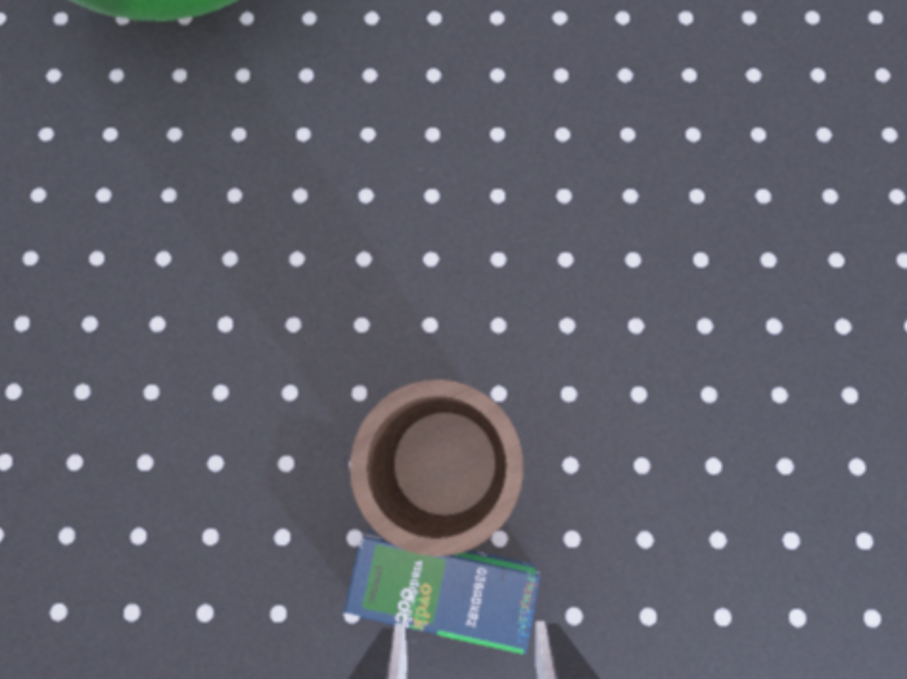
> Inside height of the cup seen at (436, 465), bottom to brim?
6.0 centimetres
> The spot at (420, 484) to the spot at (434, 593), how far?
3.8 centimetres
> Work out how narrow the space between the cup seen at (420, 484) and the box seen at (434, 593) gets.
0.5 centimetres
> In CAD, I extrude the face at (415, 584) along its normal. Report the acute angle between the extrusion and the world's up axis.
0 degrees
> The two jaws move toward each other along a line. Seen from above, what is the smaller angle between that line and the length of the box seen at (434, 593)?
13 degrees
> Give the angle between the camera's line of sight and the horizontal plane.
80 degrees
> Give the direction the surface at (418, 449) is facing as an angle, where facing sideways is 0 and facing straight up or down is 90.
90 degrees
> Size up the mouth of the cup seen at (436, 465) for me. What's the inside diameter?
3.7 centimetres
